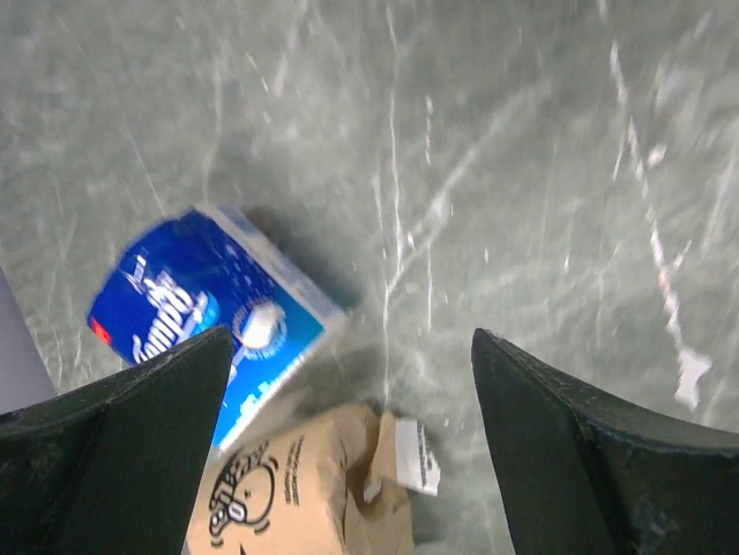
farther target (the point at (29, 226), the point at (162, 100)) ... The point at (29, 226)
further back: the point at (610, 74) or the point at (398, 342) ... The point at (398, 342)
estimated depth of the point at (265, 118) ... 30.2 cm
